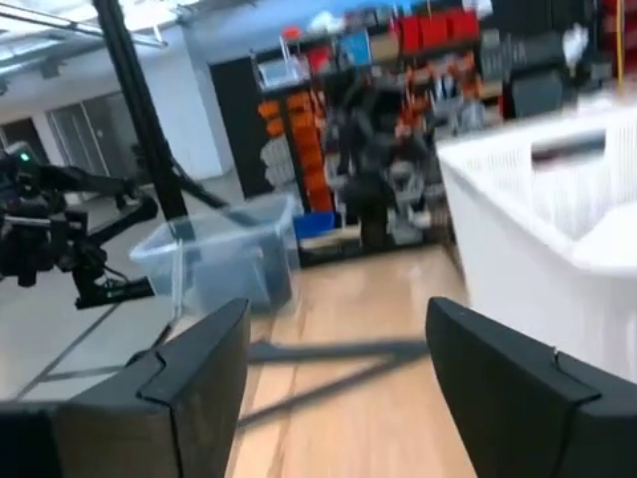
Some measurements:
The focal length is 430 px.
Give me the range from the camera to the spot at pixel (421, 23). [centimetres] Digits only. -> 248
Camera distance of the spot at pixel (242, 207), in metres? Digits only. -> 0.80
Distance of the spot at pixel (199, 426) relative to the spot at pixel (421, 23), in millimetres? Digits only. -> 2789
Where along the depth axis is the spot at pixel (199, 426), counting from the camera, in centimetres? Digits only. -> 7
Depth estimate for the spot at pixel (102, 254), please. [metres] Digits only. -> 0.90
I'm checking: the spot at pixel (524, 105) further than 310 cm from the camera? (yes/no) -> no
